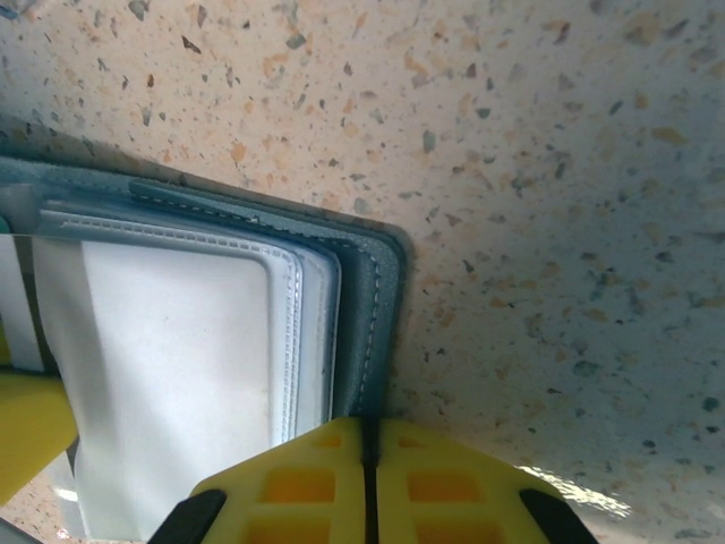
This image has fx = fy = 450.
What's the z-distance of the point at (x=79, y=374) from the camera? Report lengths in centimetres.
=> 11.5 centimetres
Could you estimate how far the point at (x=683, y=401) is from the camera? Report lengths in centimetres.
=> 6.8 centimetres
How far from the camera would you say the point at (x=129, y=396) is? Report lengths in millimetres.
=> 112 millimetres
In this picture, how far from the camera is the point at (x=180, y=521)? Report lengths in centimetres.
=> 5.7 centimetres
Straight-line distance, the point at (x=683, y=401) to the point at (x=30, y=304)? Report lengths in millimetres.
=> 143 millimetres
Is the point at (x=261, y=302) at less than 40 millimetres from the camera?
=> no
